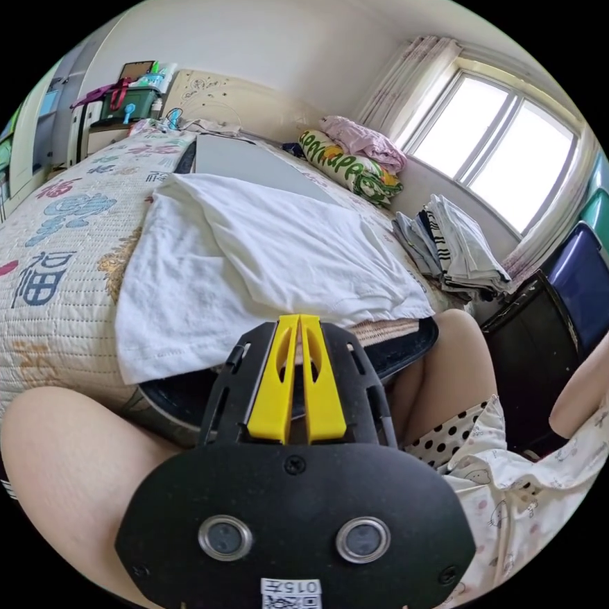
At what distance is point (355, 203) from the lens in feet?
3.929

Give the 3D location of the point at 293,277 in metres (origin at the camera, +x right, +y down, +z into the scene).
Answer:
(-0.016, -0.042, 0.292)

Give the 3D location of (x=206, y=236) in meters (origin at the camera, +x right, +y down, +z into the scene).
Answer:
(-0.156, -0.109, 0.277)

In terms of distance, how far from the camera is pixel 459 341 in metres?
0.433

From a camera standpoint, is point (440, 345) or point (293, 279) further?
point (440, 345)

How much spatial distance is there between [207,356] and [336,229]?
452 millimetres

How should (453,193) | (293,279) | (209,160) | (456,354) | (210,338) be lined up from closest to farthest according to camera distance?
(210,338)
(293,279)
(456,354)
(209,160)
(453,193)

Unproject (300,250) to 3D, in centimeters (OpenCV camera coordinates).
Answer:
(-0.7, -10.0, 35.1)

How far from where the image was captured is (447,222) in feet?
2.524

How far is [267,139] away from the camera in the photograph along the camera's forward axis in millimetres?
2196

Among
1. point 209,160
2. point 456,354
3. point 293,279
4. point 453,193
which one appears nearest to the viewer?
point 293,279

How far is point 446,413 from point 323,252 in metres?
0.470

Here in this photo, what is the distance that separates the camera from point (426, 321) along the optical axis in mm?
499

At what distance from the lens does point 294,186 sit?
2.307ft

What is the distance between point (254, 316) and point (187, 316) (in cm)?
7.9

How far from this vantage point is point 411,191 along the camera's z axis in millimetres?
1836

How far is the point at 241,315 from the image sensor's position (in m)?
0.225

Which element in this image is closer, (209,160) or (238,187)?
(238,187)

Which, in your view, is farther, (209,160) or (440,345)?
(209,160)

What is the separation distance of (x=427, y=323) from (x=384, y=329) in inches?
9.24

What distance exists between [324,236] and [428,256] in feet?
2.196

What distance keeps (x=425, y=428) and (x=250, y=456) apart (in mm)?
521

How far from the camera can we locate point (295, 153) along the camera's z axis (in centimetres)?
213.4
